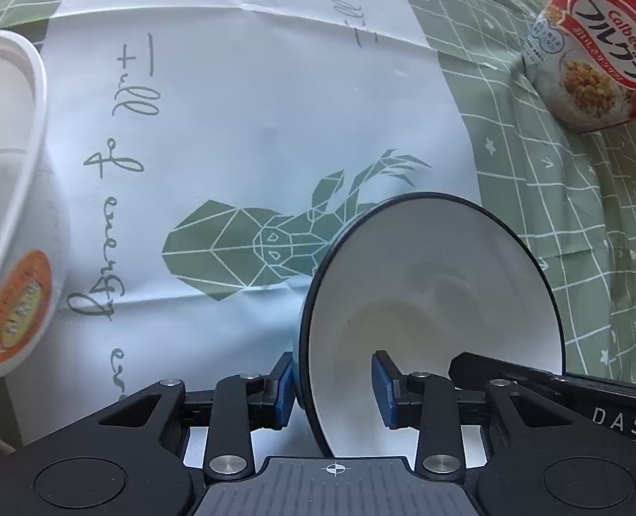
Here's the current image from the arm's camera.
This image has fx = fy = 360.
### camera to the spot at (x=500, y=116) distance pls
The camera is 27.9 centimeters from the spot at (x=500, y=116).

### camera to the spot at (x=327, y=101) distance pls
The camera is 21.4 centimeters from the spot at (x=327, y=101).

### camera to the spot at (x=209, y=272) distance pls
The camera is 16.9 centimeters from the spot at (x=209, y=272).

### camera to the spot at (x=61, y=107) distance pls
The camera is 15.3 centimeters from the spot at (x=61, y=107).

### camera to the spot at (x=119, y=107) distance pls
The camera is 16.6 centimeters from the spot at (x=119, y=107).

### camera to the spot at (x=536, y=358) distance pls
The camera is 15.9 centimeters from the spot at (x=536, y=358).

